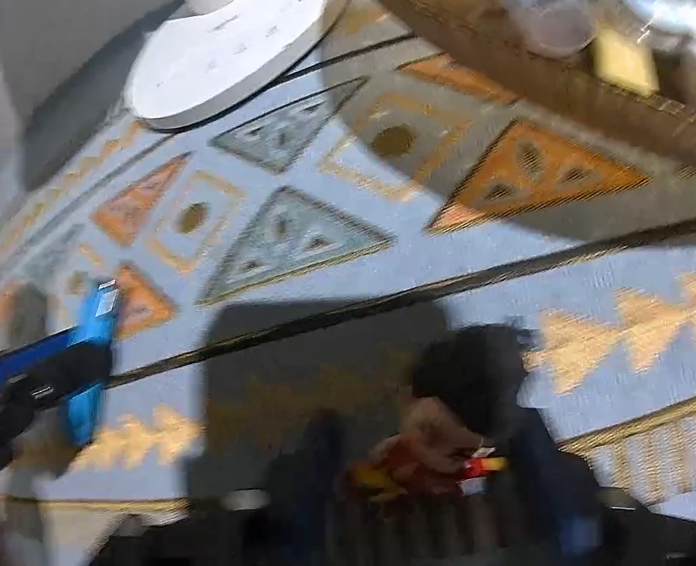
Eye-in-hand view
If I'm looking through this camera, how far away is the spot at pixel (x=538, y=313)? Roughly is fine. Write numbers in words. One hundred twenty-two millimetres
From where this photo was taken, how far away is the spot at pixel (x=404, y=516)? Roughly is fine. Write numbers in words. One hundred eighteen millimetres
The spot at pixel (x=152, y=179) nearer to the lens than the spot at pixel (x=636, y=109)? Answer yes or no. No
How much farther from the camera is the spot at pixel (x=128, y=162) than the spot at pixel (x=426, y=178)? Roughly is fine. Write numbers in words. Seventy-eight millimetres
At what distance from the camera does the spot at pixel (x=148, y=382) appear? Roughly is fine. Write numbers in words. One hundred seventy-one millimetres
